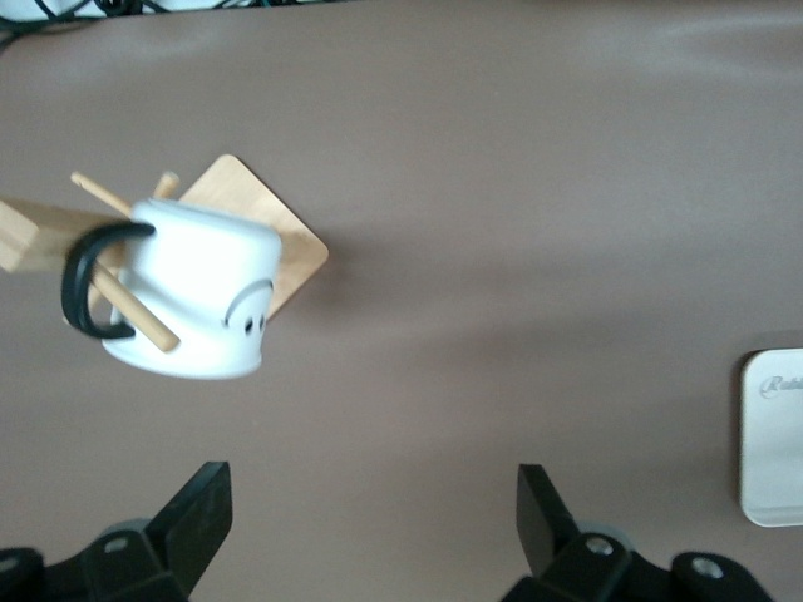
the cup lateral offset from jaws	10.7 cm to the left
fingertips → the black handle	18.5 cm
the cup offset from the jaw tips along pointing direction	11.6 cm
